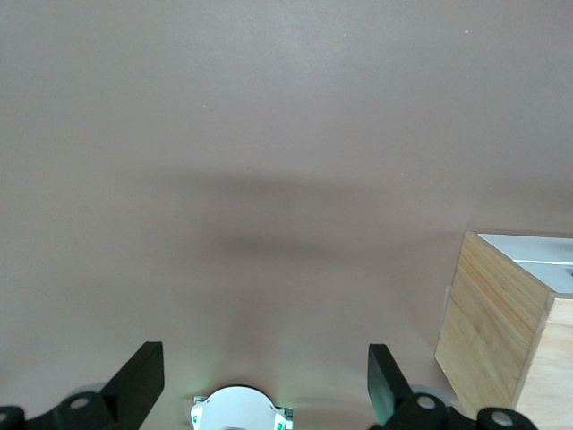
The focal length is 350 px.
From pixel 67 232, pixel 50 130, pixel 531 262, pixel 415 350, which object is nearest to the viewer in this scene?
pixel 531 262

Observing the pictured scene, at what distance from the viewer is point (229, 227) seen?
56.5 cm

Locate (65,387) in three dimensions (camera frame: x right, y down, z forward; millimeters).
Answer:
(-442, 333, 680)

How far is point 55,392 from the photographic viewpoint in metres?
0.685

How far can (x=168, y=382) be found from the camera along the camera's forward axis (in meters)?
0.676

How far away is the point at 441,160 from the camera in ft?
1.735

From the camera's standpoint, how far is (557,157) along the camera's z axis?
0.527 m

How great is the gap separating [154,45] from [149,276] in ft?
1.193

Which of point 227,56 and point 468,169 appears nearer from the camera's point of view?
point 227,56

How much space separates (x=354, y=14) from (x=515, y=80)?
249 millimetres

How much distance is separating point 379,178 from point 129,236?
1.363ft

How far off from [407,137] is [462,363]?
0.368 metres

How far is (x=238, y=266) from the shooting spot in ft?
1.935

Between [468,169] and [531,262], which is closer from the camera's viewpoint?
[531,262]

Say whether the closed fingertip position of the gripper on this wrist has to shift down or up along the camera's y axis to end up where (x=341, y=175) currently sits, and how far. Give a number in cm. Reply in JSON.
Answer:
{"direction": "up", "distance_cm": 13.0}

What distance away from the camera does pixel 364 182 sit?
540mm

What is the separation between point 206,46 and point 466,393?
2.108 ft

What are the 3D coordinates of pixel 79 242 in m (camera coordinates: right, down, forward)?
(-0.351, 0.039, 0.575)

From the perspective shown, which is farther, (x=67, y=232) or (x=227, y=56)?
(x=67, y=232)

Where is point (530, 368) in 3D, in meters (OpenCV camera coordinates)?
(0.287, 0.178, 0.409)

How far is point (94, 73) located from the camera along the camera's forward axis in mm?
487

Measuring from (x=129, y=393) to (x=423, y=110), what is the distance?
0.509m

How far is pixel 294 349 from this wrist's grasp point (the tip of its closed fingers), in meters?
0.519

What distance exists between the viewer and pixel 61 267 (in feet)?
1.937

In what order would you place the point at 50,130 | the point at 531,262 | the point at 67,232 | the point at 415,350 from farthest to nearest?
the point at 415,350 → the point at 67,232 → the point at 50,130 → the point at 531,262

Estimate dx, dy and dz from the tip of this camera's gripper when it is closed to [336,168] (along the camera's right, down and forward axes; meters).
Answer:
(0.082, -0.139, 0.369)

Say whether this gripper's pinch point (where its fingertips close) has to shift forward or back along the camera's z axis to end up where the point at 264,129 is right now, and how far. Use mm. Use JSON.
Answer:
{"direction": "forward", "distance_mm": 349}
